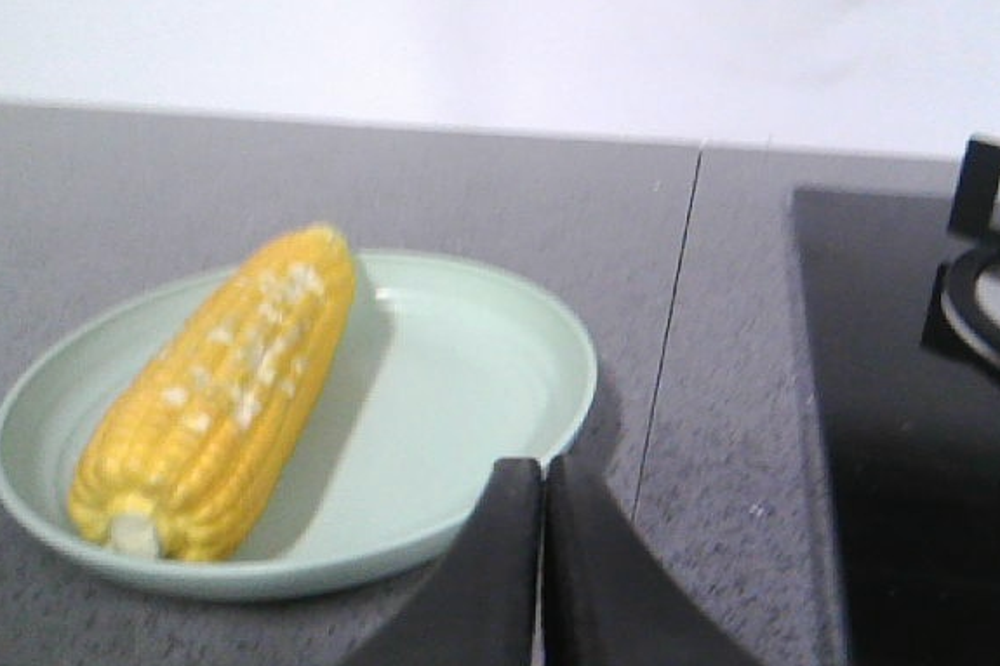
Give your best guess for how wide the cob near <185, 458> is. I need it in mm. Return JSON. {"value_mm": 47}
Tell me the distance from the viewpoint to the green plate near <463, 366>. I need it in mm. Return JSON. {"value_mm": 323}
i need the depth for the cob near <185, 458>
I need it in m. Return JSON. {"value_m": 0.23}
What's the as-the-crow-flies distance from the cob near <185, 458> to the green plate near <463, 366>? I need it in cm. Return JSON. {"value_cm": 11}
